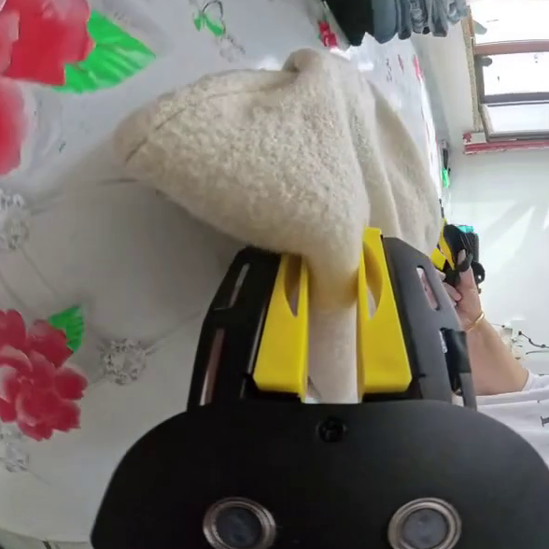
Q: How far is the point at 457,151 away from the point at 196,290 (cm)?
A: 307.7
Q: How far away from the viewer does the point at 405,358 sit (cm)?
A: 6.6
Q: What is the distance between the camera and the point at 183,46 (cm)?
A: 17.5
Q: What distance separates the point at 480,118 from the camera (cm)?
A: 161.2
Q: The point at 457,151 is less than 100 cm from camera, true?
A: No
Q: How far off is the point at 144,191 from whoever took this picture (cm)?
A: 18.4
